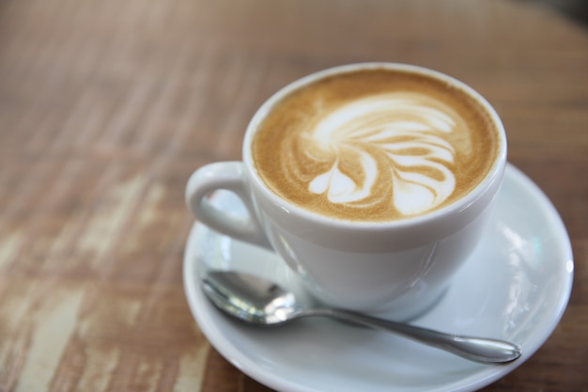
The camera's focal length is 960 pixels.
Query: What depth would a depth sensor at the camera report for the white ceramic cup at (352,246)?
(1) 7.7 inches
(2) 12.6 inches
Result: (2) 12.6 inches
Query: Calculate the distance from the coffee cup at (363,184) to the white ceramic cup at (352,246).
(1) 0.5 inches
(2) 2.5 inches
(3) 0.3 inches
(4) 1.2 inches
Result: (4) 1.2 inches
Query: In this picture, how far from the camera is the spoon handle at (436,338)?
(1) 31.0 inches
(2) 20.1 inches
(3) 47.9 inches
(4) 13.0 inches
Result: (4) 13.0 inches
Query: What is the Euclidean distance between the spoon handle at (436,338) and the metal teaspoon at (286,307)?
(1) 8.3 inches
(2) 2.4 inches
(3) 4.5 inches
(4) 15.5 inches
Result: (2) 2.4 inches
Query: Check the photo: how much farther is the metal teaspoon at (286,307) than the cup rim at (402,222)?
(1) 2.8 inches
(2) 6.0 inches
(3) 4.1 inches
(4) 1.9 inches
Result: (4) 1.9 inches
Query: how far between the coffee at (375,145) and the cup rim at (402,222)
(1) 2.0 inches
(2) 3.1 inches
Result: (1) 2.0 inches
